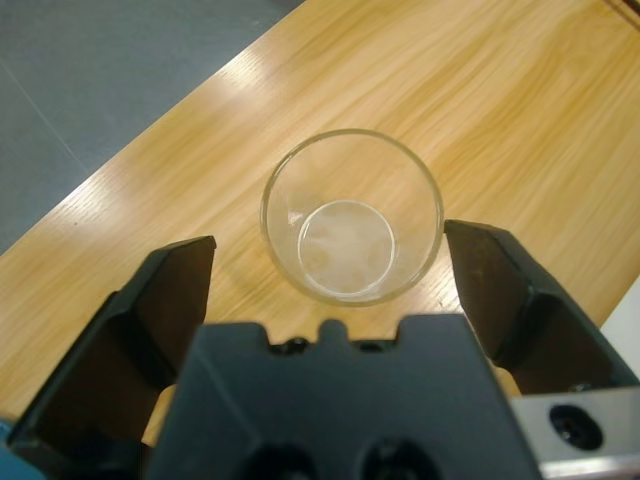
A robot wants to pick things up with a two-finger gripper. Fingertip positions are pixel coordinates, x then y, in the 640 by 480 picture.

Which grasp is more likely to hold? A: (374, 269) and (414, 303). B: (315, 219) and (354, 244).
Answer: A

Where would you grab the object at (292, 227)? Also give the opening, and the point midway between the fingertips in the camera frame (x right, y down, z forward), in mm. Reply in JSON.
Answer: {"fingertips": [[378, 227], [470, 216]], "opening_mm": 54, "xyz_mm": [57, -22, 172]}

